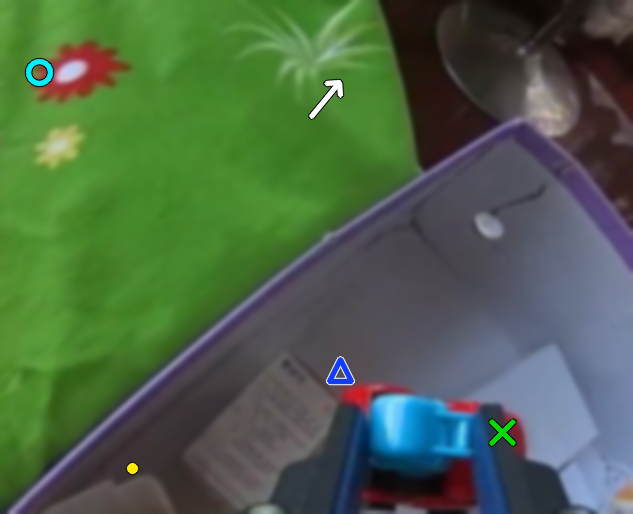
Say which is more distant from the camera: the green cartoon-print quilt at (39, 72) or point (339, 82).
point (339, 82)
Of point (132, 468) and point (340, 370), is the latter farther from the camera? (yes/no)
yes
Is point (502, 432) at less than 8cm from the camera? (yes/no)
no
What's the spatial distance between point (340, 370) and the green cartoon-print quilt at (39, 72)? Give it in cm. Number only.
20.1
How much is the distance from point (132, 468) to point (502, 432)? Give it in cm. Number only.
12.8
